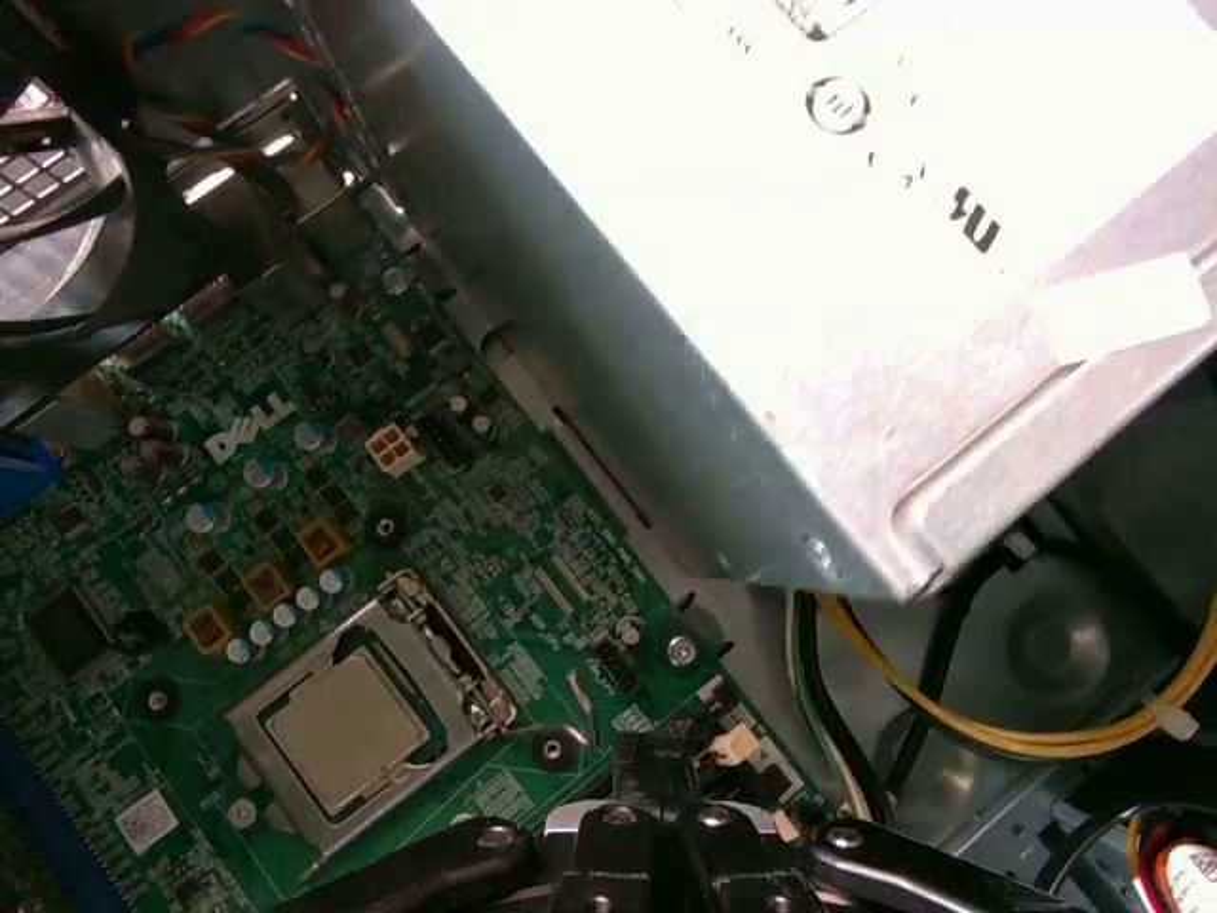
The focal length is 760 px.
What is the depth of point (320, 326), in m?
0.21
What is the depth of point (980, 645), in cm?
21.9
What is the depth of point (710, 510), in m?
0.12
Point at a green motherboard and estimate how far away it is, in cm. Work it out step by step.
Location: (318, 447)
Edges: (84, 837), (588, 486)
Size in the image = √((588 - 84)² + (837 - 486)²) = 614 px
True size ≈ 16.2 cm
Distance = focal length × true size / size in the image = 760 × 16.2 / 614 = 20.1 cm
